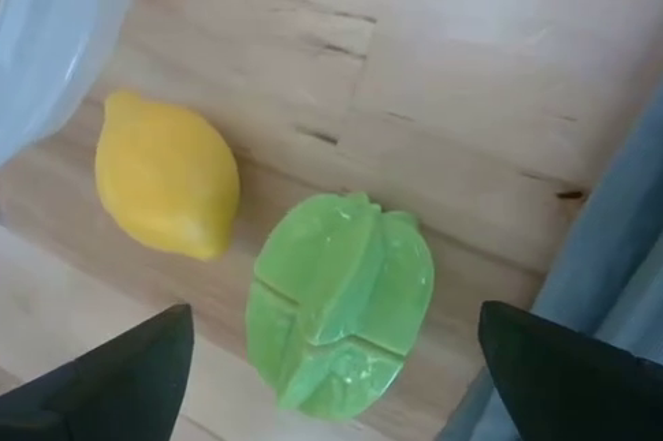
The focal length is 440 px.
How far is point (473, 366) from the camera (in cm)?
14.3
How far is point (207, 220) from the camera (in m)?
0.13
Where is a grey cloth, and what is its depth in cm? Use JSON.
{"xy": [639, 281], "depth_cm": 10.6}
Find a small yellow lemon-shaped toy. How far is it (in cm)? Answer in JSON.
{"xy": [167, 178], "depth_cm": 12.9}
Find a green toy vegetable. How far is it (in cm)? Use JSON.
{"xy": [343, 266], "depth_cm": 11.2}
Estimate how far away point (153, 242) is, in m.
0.14
